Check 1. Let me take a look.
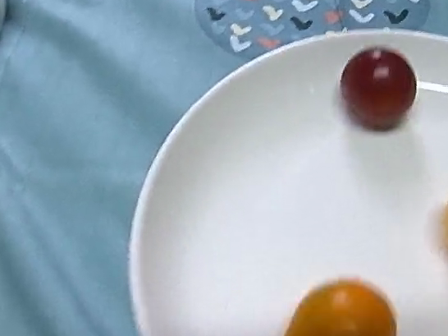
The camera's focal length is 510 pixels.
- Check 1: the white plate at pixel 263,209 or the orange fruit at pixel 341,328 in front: orange fruit
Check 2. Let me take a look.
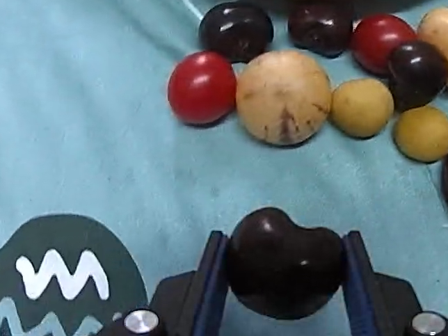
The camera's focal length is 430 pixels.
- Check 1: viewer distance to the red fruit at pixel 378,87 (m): 0.237
